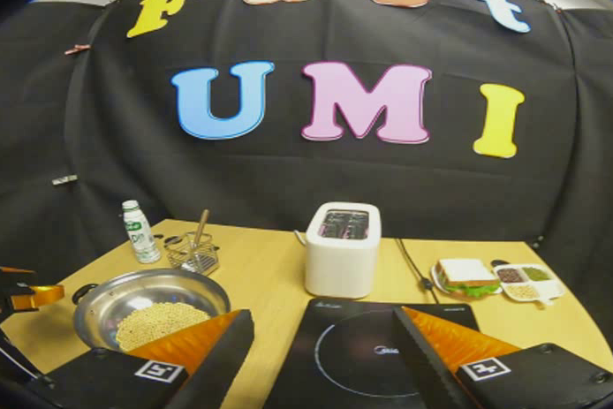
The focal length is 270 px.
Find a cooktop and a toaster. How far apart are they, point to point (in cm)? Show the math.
Cooktop: pixel (356, 376), depth: about 26.3 cm
Toaster: pixel (343, 248), depth: about 41.2 cm
Gap in the image plane: about 16.2 cm
Depth gap = 41.2 - 26.3 = 14.9 cm
Total distance = sqrt(gap in the image plane^2 + depth gap^2) = sqrt(16.2^2 + 14.9^2) = 22.0 cm
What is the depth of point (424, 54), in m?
0.56
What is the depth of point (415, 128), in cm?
67.2
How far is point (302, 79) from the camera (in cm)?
64.8
